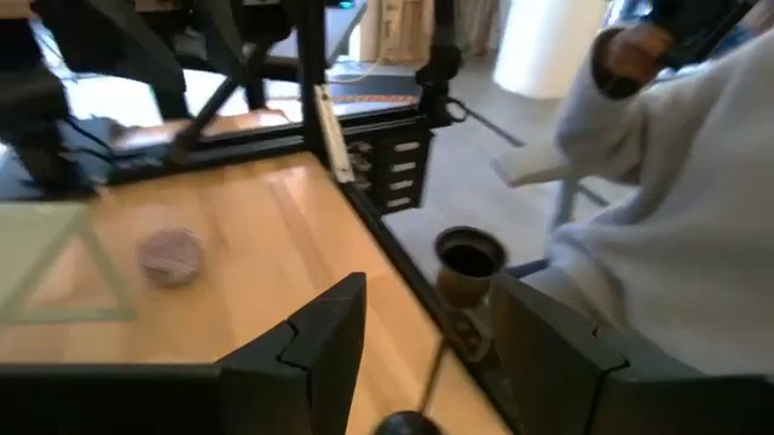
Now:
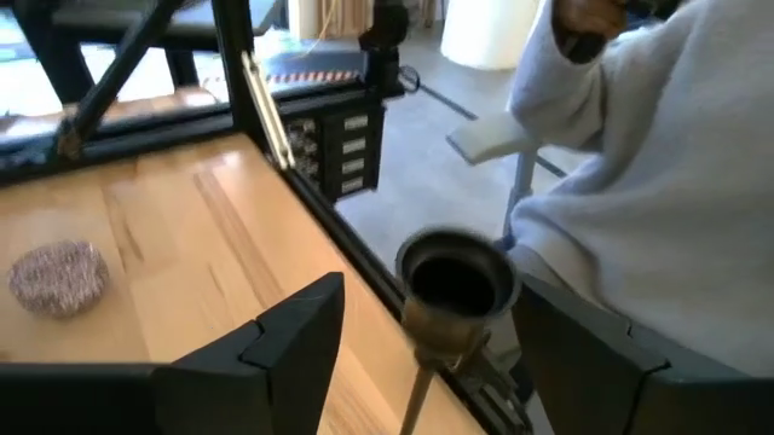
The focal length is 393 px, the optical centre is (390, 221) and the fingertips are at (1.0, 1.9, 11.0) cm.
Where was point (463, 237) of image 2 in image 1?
[477, 232]
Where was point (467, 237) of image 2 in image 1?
[479, 233]
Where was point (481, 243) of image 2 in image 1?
[488, 237]
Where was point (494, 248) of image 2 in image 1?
[494, 241]
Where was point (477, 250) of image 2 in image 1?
[483, 241]
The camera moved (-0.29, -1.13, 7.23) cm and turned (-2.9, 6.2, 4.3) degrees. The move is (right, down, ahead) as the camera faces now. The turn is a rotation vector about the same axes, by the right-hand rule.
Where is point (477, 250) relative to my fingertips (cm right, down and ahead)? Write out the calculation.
Same point in image 1: (483, 241)
Lens distortion: small
Without the rotation = (483, 241) rotated by (2.9, -6.2, -4.3) degrees = (439, 216)
Disparity in x = 439 - 477 = -38 px
Pixels from centre = 439 - 390 = 49 px
Depth = (focal length * move right - pixels from centre * move ahead) / disparity = (393 * (-0.29) - 49 * 7.23) / (-38) = (-113.97 - 354.27) / (-38) = -468.24 / (-38) = 12.3 cm
Right of the camera = (x - centre x) * depth / focal length = (477 - 390) * 12.3 / 393 = 2.7 cm
Down from the camera = (y - centre y) * depth / focal length = (250 - 221) * 12.3 / 393 = 0.9 cm
From the fingertips = (right, down, depth) - fingertips = (2.7, 0.9, 12.3) - (1.0, 1.9, 11.0) = (1.7, -1.0, 1.3) cm
Between the fingers? no
